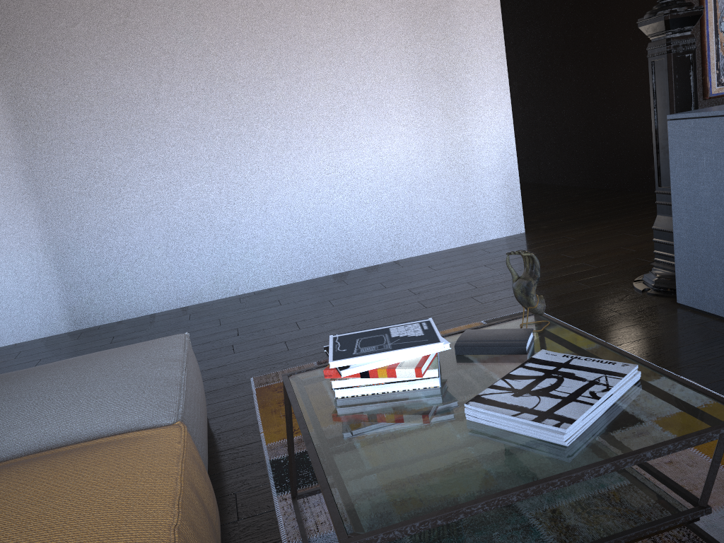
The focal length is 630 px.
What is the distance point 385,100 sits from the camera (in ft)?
14.6

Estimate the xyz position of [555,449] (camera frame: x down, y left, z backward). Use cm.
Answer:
(30, -34, -110)

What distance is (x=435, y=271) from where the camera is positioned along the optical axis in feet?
13.7

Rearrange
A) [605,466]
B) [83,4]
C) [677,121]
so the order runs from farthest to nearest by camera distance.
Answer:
[83,4] > [677,121] > [605,466]

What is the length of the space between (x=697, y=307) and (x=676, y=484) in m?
1.69

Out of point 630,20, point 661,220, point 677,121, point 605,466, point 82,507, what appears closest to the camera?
point 605,466

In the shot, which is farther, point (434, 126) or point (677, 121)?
point (434, 126)

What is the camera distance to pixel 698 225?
2.59 m

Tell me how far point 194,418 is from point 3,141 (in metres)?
3.00

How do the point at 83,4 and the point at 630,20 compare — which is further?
the point at 630,20

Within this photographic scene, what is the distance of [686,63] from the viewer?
2812 mm

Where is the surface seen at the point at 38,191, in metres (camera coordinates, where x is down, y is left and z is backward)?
(-0.54, 2.08, -4.04)

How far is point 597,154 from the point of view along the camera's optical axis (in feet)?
20.7

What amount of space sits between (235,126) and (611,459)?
3701mm

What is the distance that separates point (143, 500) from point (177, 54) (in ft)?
11.5

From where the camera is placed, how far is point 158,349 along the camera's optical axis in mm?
2221

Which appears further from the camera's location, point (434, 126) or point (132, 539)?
point (434, 126)

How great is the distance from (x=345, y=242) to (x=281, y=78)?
1223 millimetres

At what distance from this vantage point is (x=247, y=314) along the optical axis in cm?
390

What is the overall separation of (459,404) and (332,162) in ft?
10.9

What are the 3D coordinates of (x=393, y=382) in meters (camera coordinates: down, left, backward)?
(0.25, -0.07, -1.43)

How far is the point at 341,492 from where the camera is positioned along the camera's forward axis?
1076mm

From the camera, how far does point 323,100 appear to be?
4359 mm
